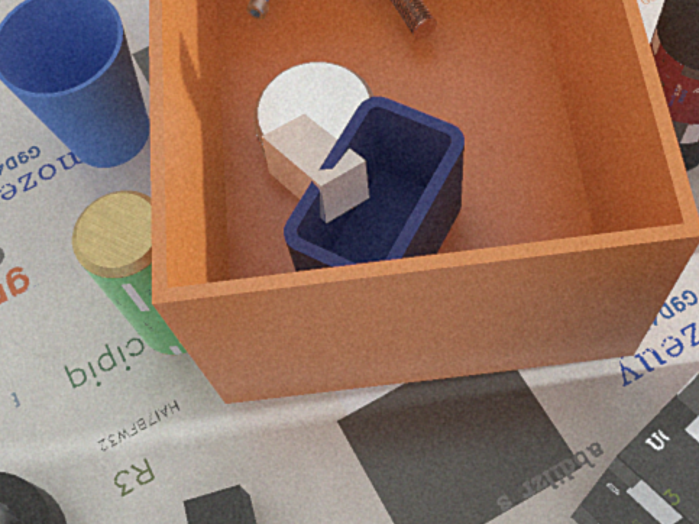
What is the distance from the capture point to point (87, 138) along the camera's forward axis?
63.5cm

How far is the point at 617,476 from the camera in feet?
1.410

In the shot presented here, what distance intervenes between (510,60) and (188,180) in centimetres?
27.7

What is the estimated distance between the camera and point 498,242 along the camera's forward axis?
627mm

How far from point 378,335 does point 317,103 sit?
202 mm

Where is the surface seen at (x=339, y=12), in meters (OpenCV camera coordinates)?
(-0.008, -0.191, 0.719)

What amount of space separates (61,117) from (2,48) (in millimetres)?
60

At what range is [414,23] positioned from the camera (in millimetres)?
676

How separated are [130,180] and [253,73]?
0.400 ft

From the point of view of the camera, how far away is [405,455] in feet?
1.888

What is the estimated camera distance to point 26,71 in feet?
2.082

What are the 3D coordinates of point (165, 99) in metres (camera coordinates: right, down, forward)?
(-0.098, -0.087, 0.500)

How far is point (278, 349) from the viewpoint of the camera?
1.699ft

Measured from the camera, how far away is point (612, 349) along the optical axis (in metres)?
0.575

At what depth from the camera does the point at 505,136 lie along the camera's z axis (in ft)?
2.167

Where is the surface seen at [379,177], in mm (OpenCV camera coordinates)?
(21, -59, 652)
